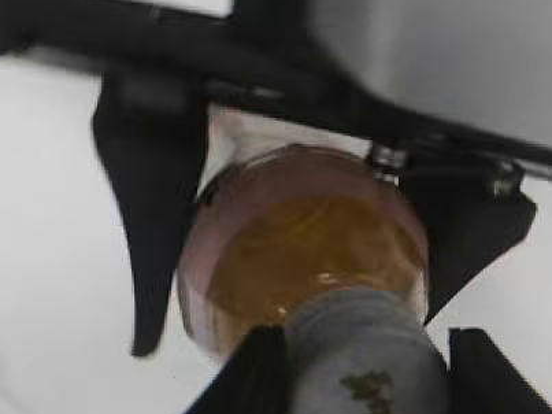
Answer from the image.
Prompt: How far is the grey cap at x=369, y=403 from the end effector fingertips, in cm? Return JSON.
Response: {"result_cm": 1.1}

